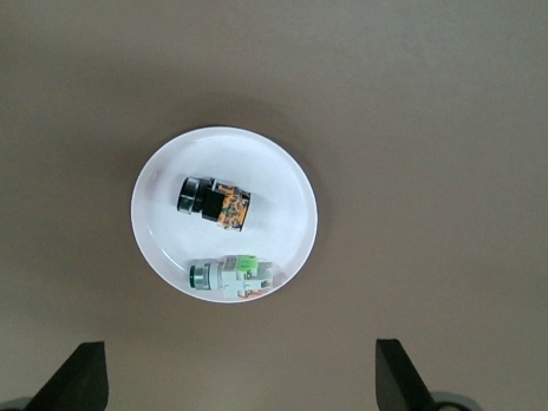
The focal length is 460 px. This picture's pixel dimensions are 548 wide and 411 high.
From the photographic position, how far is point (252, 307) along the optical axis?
1.637 feet

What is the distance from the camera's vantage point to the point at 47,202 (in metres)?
0.47

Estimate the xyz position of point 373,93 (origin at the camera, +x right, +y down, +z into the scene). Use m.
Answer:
(0.093, -0.104, 0.421)

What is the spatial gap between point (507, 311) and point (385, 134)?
0.23m

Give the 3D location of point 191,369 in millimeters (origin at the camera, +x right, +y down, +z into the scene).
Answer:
(-93, 186, 527)

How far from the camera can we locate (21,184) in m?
0.46

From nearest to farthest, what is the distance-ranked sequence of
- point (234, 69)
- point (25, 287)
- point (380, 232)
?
point (234, 69)
point (380, 232)
point (25, 287)

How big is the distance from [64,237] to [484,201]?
0.43 m

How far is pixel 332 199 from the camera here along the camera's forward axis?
0.46 m

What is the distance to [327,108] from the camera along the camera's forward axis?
427 mm

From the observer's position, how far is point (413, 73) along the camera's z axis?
414 millimetres

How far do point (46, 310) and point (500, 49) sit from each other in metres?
0.53

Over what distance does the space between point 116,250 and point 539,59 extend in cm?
45.0

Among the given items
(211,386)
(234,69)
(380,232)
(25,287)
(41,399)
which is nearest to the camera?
(41,399)

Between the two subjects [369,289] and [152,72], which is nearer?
[152,72]

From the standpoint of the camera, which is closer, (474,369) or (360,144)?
(360,144)

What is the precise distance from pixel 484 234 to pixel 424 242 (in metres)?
0.06

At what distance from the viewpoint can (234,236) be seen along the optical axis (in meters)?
0.47

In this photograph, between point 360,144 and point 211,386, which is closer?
point 360,144

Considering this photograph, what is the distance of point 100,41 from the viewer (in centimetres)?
41.4

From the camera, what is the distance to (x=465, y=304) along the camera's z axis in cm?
48.8

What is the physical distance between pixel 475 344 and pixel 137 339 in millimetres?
372

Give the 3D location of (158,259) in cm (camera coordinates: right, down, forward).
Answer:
(-11.7, 5.4, 46.7)
